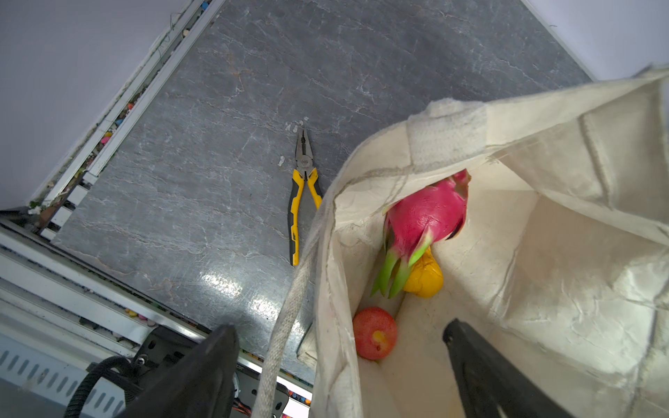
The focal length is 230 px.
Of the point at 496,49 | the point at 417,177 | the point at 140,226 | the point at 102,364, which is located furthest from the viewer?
the point at 496,49

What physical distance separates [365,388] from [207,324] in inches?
8.63

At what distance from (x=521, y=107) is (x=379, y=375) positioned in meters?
0.328

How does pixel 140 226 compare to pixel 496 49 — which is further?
pixel 496 49

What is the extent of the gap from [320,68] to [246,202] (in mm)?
211

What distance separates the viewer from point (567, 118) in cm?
12.3

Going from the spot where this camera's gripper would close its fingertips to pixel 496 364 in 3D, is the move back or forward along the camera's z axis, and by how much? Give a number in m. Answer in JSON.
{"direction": "back", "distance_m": 0.028}

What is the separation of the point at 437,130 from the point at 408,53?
0.325m

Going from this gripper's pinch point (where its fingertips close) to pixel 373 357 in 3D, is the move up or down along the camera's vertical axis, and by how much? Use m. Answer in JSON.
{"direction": "down", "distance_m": 0.134}

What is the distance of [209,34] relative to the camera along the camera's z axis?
0.313 metres

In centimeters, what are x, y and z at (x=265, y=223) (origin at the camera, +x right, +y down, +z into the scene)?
(-9.9, 2.3, 32.6)

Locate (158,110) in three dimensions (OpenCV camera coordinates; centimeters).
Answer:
(-22.9, -11.4, 29.9)

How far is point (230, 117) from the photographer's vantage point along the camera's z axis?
0.317 metres

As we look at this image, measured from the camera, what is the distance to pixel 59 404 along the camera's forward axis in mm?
270

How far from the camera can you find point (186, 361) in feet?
0.238

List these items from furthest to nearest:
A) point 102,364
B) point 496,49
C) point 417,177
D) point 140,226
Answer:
point 496,49, point 140,226, point 102,364, point 417,177

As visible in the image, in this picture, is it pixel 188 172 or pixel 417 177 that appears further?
pixel 188 172

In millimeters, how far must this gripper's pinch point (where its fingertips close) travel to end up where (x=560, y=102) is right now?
147

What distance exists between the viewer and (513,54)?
1.379 feet

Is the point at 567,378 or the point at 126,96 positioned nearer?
the point at 567,378

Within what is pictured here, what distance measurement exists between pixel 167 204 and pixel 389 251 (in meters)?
0.294

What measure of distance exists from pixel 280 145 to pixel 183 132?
0.409ft

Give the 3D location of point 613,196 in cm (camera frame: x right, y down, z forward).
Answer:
(16.8, -0.5, 14.2)

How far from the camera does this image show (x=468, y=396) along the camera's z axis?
0.246 ft

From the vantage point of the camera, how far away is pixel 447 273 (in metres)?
0.355

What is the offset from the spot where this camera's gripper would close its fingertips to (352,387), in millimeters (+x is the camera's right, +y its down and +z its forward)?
(9, 37, 27)

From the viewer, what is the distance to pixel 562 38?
1.465 ft
